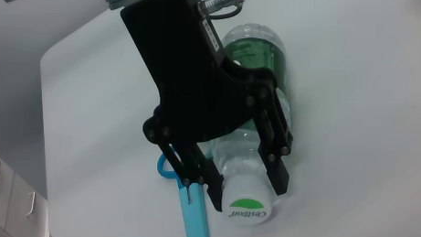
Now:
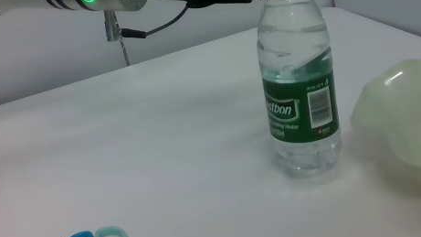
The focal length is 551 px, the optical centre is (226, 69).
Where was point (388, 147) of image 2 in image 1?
out of view
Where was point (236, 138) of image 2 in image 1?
[298, 15]
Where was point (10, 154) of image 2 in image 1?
[91, 81]
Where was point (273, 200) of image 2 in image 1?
[347, 74]
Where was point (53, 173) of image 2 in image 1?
[133, 92]
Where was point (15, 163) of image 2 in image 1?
[97, 89]
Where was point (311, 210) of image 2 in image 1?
[388, 75]
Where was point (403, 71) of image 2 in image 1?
out of view
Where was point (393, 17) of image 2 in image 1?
out of view
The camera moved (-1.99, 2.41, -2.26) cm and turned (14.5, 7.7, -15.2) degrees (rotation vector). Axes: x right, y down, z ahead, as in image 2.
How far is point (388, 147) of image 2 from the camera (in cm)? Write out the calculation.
Same point in image 1: out of view, so can't triangulate
Depth: about 40.6 cm
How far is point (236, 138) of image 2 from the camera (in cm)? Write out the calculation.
Same point in image 1: (298, 15)
Lens distortion: small
Corrected for the turn = (298, 15) rotated by (-14.5, -7.7, 15.2) degrees = (217, 165)
Disparity in y = 165 - 138 = 27 px
Pixels from centre = 165 - 69 = 96 px
Depth = (focal length * move down - pixels from centre * move ahead) / disparity = (551 * 2.41 - 96 * (-2.26)) / 27 = (1327.91 - (-216.96)) / 27 = 1544.87 / 27 = 57.2 cm
